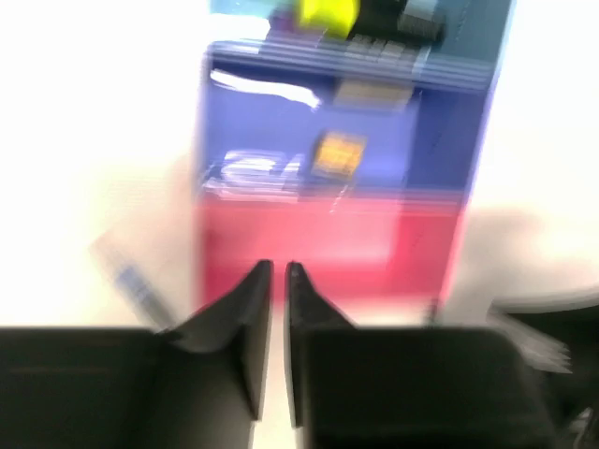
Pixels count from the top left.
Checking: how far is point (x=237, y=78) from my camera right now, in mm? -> 246
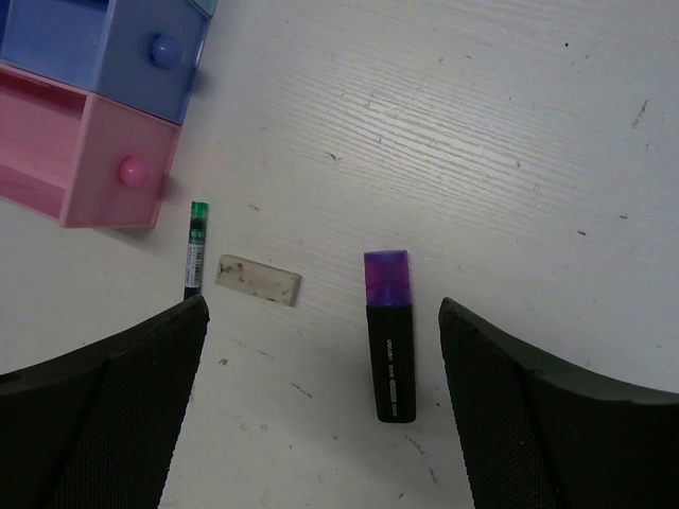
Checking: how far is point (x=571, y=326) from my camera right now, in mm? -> 234
